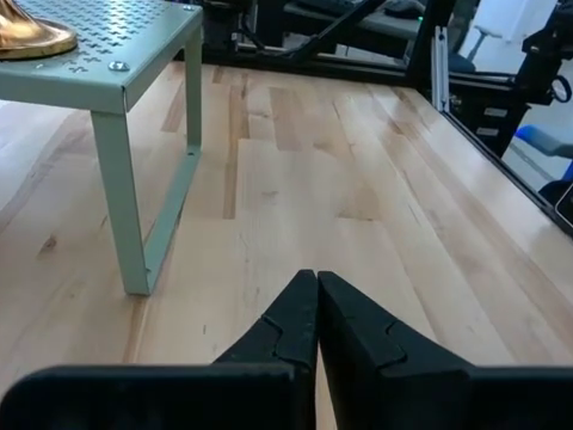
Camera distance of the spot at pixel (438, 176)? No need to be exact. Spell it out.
Seventeen inches

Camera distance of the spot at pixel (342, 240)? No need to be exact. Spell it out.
Thirteen inches

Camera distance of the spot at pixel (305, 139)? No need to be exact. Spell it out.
Eighteen inches

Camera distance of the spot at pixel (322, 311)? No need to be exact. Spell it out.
Three inches

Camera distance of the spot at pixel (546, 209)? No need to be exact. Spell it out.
Sixteen inches

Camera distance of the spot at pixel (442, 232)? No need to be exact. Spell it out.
Fourteen inches

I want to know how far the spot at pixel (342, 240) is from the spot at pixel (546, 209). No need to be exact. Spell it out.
Ten inches

